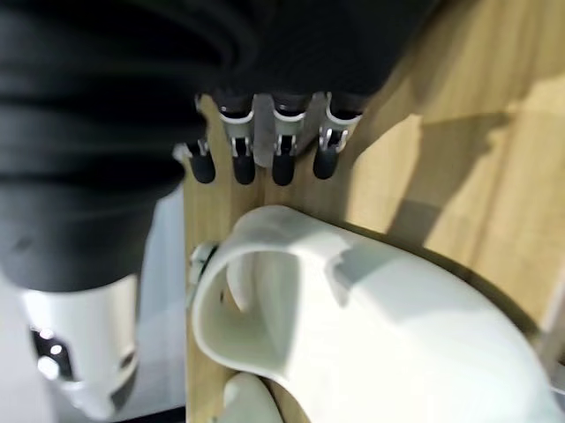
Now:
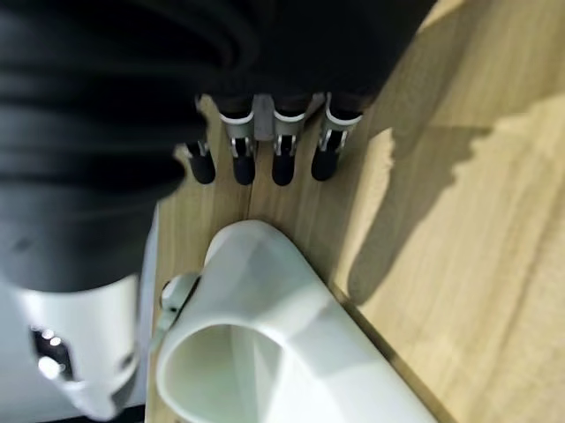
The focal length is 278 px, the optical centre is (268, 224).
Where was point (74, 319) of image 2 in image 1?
on the gripper
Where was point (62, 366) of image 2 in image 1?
on the gripper
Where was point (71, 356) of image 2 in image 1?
on the gripper
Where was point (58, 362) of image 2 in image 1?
on the gripper
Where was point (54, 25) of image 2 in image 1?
on the gripper
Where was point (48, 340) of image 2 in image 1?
on the gripper
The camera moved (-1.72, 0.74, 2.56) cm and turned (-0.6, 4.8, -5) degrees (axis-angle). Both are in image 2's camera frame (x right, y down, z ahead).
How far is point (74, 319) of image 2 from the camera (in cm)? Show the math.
Match in image 1: it moves with the camera, so can't triangulate
Depth by eye ≈ 6.4 cm
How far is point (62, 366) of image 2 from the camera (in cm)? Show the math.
Match in image 1: it moves with the camera, so can't triangulate
Depth by eye ≈ 7.1 cm
